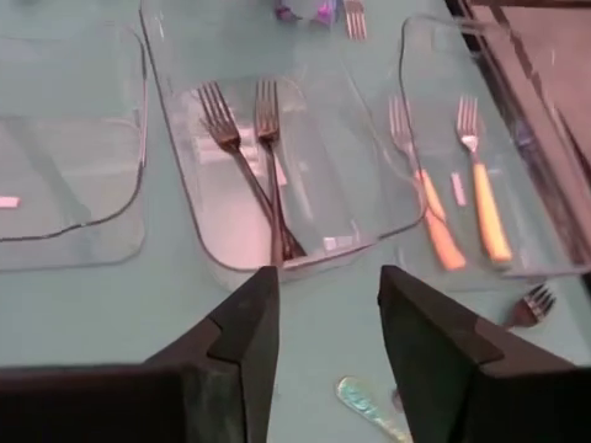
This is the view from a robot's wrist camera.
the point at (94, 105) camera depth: 15 in
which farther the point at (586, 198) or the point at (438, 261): The point at (586, 198)
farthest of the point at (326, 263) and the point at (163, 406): The point at (326, 263)
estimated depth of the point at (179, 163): 15 in
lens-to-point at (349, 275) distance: 15 in
